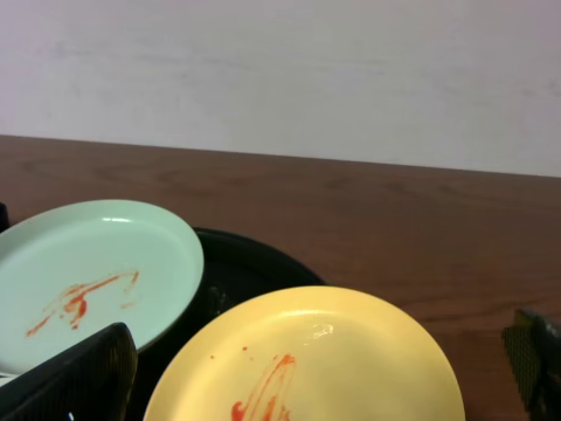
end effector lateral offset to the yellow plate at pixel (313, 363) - Right: 0.2 cm.
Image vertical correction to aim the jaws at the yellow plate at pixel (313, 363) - Down.
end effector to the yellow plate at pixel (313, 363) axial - 12.4 cm.
